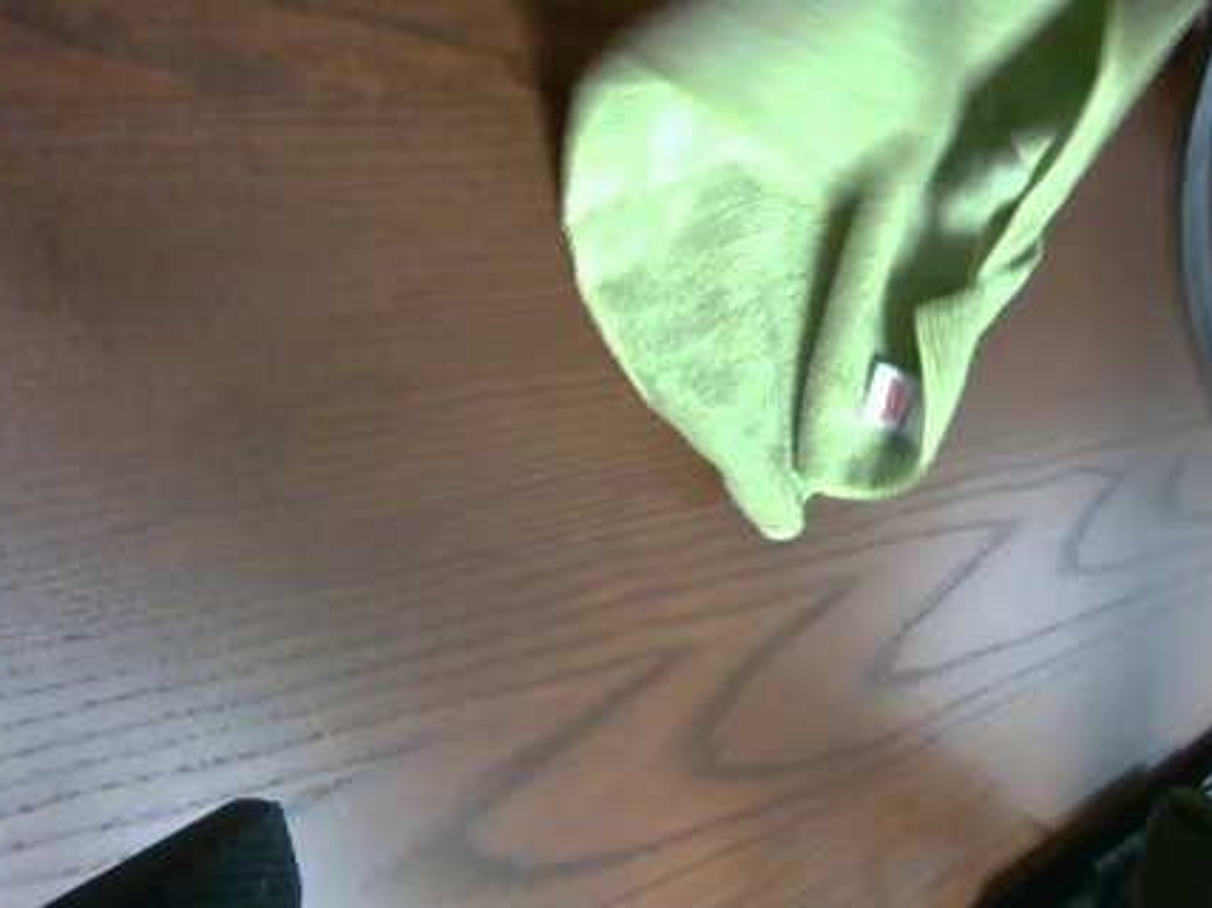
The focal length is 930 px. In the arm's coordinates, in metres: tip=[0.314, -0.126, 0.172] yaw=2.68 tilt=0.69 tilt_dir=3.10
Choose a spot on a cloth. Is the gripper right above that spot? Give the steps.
Cloth: at (835, 146)
Where the gripper would land: (267, 530)
Gap right in the image ≈ 0.164 m
Gap up in the image ≈ 0.108 m
Image right, in the arm's axes = (cos(yaw), sin(yaw)) = (cos(2.68), sin(2.68)) = (-0.895, 0.445)
Image up, in the arm's axes = (-sin(yaw), cos(yaw)) = (-0.445, -0.895)
Move = gap right × image right + gap up × image up = 0.164 × (-0.895, 0.445) + 0.108 × (-0.445, -0.895) = (-0.195, -0.024) m
Target = tip + move = (0.314, -0.126) + (-0.195, -0.024) = (0.119, -0.150) m
Distance to move = √((-0.195)² + (-0.024)²) = 0.196 m
Lined up (within 0.02 m)? 0.196 ≥ 0.02, so no
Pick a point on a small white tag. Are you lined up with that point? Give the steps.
Small white tag: at (892, 398)
Where the gripper would land: (267, 530)
Gap right in the image ≈ 0.194 m
Gap up in the image ≈ 0.028 m
Image right, in the arm's axes = (cos(yaw), sin(yaw)) = (cos(2.68), sin(2.68)) = (-0.895, 0.445)
Image up, in the arm's axes = (-sin(yaw), cos(yaw)) = (-0.445, -0.895)
Move = gap right × image right + gap up × image up = 0.194 × (-0.895, 0.445) + 0.028 × (-0.445, -0.895) = (-0.186, 0.061) m
Target = tip + move = (0.314, -0.126) + (-0.186, 0.061) = (0.128, -0.065) m
Distance to move = √((-0.186)² + 0.061²) = 0.196 m
Lined up (within 0.02 m)? 0.196 ≥ 0.02, so no
